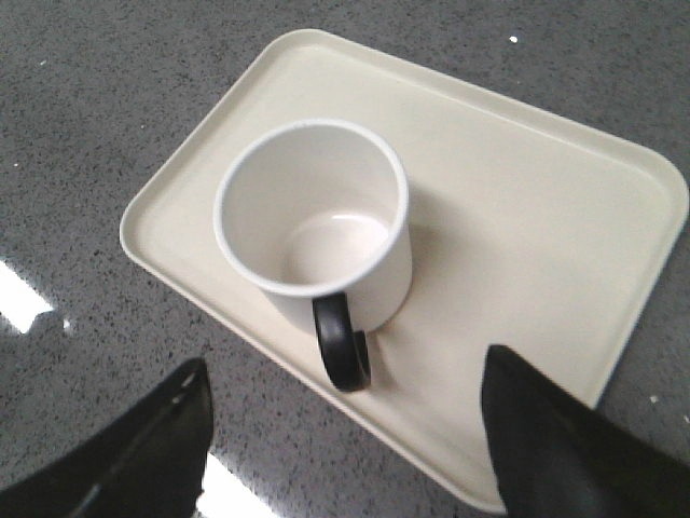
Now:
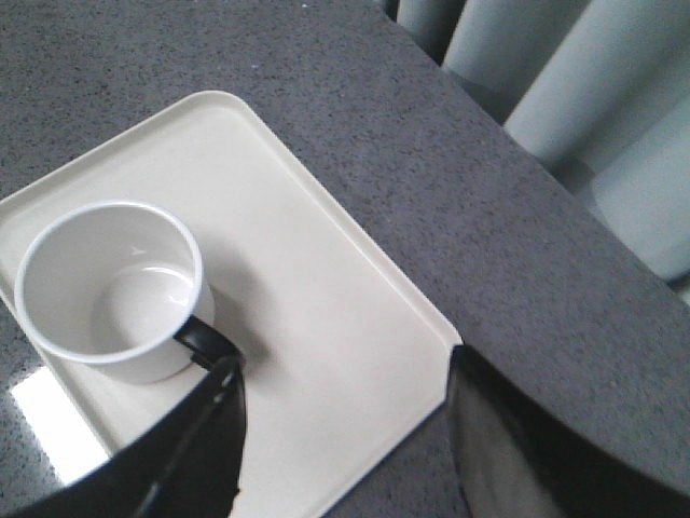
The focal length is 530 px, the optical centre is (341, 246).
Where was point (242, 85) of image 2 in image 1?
[311, 24]
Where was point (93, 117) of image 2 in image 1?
[185, 105]
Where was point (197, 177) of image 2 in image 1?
[304, 117]
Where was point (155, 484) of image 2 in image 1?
on the gripper
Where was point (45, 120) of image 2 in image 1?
[144, 124]
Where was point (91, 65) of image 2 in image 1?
[165, 63]
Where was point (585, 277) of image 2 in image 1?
out of view
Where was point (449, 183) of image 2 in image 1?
[565, 25]
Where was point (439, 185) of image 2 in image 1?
[555, 30]
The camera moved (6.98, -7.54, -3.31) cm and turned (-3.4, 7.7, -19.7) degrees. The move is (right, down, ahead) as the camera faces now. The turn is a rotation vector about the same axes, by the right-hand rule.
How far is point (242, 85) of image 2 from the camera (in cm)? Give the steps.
Same point in image 1: (311, 24)
Lens distortion: small
Without the rotation = (311, 24) rotated by (3.4, -7.7, 19.7) degrees = (324, -24)
Parallax in y = -24 - 85 = -109 px
Pixels from centre = -24 - 246 = -270 px
Depth = (focal length * move down - pixels from centre * move ahead) / parallax = (530 * (-7.54) - (-270) * (-3.31)) / (-109) = (-3996.2 - 893.7) / (-109) = -4889.9 / (-109) = 44.9 cm
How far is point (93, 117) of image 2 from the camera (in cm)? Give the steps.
Same point in image 1: (185, 105)
Lens distortion: small
Without the rotation = (185, 105) rotated by (3.4, -7.7, 19.7) degrees = (169, 4)
Parallax in y = 4 - 117 = -113 px
Pixels from centre = 4 - 246 = -242 px
Depth = (focal length * move down - pixels from centre * move ahead) / parallax = (530 * (-7.54) - (-242) * (-3.31)) / (-113) = (-3996.2 - 801.02) / (-113) = -4797.22 / (-113) = 42.5 cm
